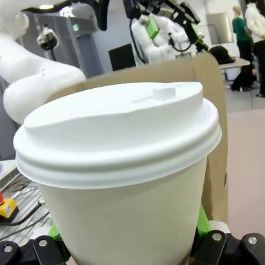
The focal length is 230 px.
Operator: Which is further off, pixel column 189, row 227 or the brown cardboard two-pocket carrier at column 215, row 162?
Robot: The brown cardboard two-pocket carrier at column 215, row 162 lies farther out.
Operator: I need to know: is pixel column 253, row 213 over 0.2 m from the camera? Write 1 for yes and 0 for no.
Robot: 1
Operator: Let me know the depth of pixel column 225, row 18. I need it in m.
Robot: It's roughly 5.218 m from the lens.
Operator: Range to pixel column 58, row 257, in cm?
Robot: About 8.6 cm from the camera.
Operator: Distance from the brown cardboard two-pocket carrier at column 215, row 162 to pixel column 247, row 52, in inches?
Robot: Straight line: 182.4 in.
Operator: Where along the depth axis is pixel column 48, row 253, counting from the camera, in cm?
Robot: About 8.8 cm.
